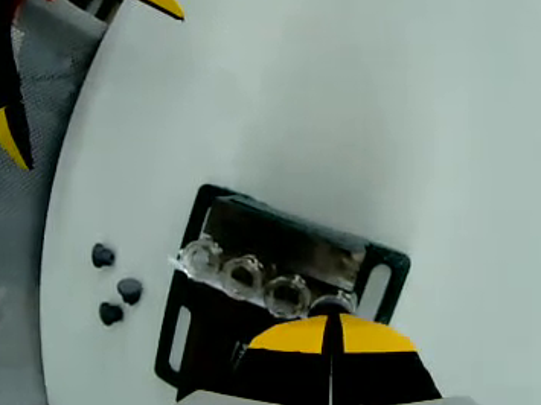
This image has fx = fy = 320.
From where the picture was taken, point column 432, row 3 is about 18 cm away.
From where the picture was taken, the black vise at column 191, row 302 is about 21 cm away.
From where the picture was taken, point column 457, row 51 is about 17 cm away.
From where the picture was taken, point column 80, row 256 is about 24 cm away.
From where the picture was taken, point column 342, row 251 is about 15 cm away.
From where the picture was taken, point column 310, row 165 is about 20 cm away.
